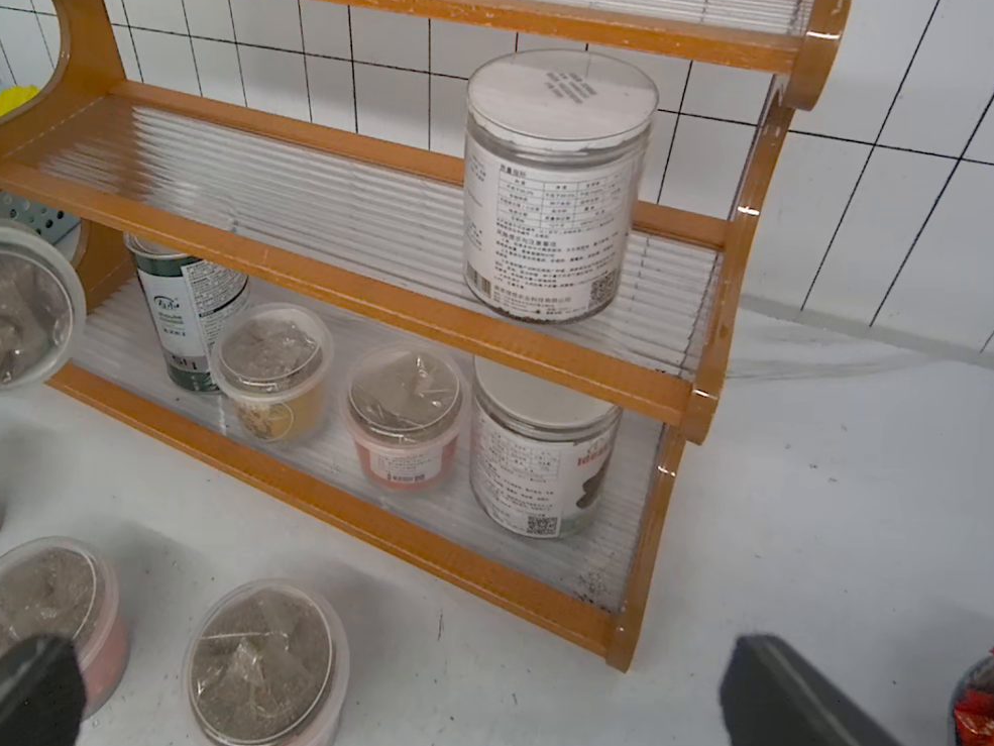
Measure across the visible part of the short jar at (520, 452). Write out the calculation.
Real span ≈ 7.6 cm
Edge pixels: (473, 439), (606, 476)
Span in the image = √((606 - 473)² + (476 - 439)²) = 138 px
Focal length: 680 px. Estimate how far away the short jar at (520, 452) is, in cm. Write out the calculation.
Distance from the camera = focal length × real span / span in the image = 680 × 7.6 / 138 = 37.4 cm
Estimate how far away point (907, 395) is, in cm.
49.8
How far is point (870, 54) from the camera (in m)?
0.47
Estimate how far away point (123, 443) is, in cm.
49.5
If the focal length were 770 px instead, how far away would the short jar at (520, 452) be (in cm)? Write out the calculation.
Distance from the camera = focal length × real span / span in the image = 770 × 7.6 / 138 = 42.4 cm
